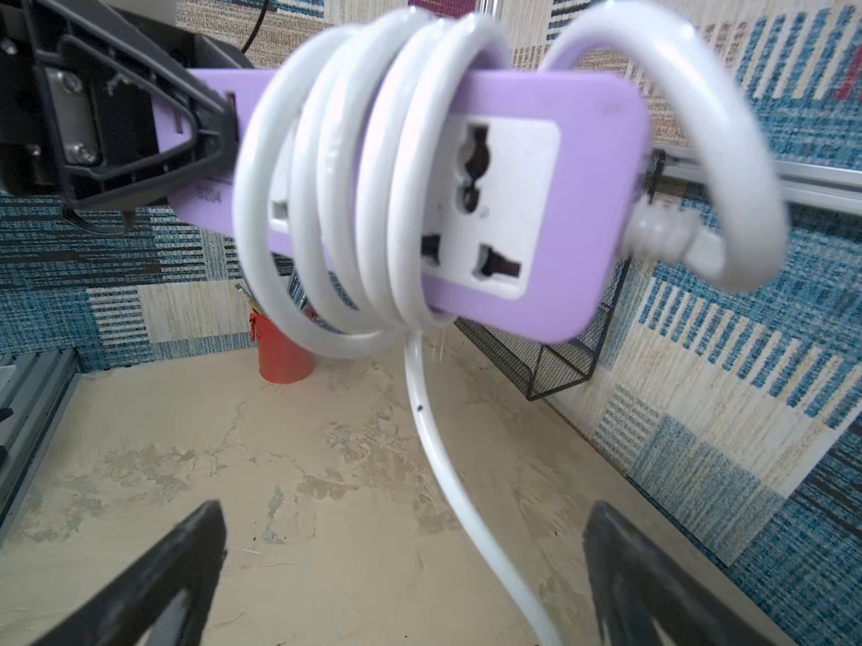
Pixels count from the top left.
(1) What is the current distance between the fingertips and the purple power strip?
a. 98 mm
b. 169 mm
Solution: a. 98 mm
